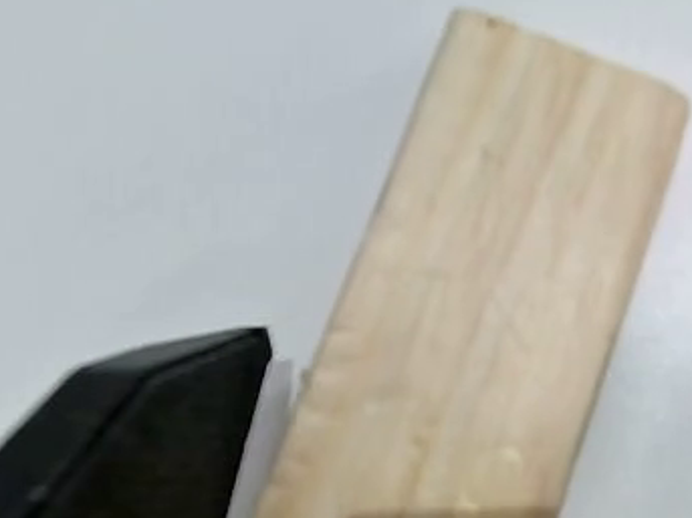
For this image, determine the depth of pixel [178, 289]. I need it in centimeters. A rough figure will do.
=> 12
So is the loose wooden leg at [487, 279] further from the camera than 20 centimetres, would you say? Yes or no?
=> no
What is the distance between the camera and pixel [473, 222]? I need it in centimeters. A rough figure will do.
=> 9
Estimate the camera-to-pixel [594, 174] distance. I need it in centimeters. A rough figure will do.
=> 8
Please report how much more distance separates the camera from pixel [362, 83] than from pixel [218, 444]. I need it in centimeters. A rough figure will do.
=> 3
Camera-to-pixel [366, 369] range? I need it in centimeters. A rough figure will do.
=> 8
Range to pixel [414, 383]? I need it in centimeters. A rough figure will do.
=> 8
